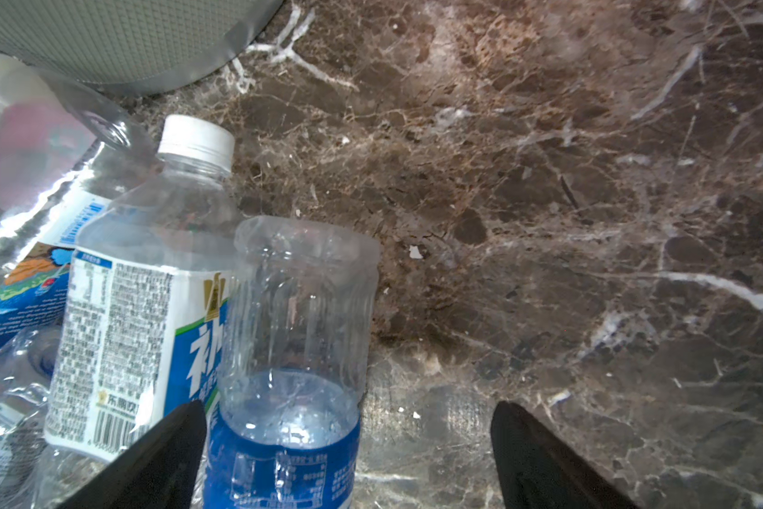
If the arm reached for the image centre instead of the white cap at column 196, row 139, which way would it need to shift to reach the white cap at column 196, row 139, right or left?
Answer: left
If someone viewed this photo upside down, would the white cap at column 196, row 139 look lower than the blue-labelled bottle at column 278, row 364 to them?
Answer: yes
